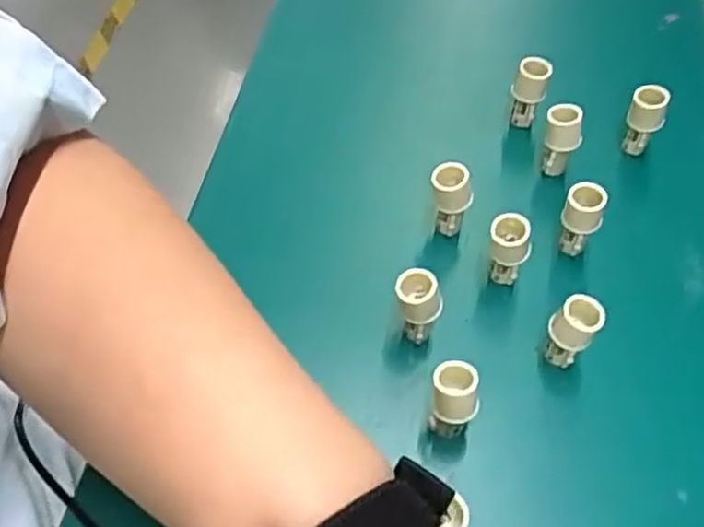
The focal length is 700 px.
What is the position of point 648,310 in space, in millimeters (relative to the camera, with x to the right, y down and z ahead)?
(150, 24, 356)

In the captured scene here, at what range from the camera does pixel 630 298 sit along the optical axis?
1.189 ft

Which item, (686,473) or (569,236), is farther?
(569,236)

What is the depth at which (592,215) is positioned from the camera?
0.353 m

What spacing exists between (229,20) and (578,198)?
130.3cm

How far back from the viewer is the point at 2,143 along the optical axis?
214 millimetres

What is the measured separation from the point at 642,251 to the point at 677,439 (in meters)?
0.107

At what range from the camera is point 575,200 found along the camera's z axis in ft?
1.152

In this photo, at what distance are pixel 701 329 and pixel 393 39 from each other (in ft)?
3.280

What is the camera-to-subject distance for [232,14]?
1485 millimetres

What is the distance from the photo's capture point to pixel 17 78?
225 millimetres

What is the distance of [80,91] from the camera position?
25.6cm

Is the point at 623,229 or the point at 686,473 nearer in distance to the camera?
the point at 686,473

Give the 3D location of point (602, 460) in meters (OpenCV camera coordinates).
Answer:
(0.115, 0.090, 0.324)

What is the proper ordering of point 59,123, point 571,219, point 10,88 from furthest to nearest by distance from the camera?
point 571,219
point 59,123
point 10,88

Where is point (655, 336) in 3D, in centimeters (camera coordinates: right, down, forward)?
(15.0, 3.6, 34.8)

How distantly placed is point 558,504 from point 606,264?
133mm

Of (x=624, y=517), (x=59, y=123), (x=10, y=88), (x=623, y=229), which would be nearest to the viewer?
(x=10, y=88)

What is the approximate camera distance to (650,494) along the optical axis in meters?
0.313

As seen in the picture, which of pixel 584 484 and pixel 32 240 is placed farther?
pixel 584 484

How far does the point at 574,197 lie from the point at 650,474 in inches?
5.27

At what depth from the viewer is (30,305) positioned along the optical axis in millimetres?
236

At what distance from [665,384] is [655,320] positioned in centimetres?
3.4
